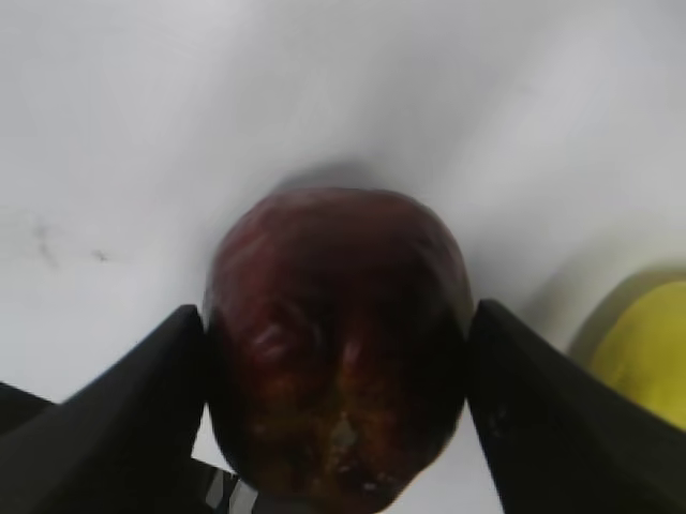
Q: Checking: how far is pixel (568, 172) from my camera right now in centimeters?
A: 16.4
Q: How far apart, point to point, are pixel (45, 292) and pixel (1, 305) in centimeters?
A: 1.6
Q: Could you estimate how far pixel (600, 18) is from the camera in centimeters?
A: 14.7
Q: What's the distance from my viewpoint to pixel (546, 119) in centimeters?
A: 15.7
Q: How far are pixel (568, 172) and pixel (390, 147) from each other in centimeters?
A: 5.6
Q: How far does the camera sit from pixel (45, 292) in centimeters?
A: 17.6
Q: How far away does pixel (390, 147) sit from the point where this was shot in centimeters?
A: 16.1
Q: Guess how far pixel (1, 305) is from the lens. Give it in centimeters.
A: 17.7
